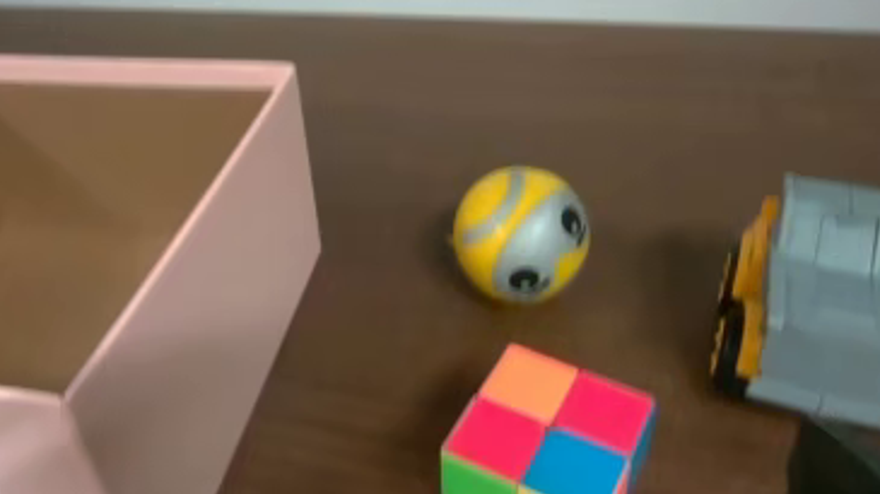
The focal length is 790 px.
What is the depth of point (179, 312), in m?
0.242
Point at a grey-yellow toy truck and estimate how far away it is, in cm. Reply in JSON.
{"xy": [823, 340], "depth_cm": 24.8}
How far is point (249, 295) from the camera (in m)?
0.300
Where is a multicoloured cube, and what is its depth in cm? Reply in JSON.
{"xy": [546, 451], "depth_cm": 23.0}
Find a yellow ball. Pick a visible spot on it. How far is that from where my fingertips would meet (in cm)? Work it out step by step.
Where the fingertips would meet: pixel (367, 469), depth ≈ 9.5 cm
Yellow ball: pixel (524, 222), depth ≈ 31.9 cm
Ahead = object depth - fingertip depth = 31.9 - 9.5 = 22.4 cm
Right of the fingertips ≈ 6.3 cm
Down from the fingertips ≈ -1.8 cm
Straight-line distance = √(ahead² + right² + down²) = √(22.4² + 6.3² + (-1.8)²) = 23.3 cm
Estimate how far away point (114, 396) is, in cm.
20.8
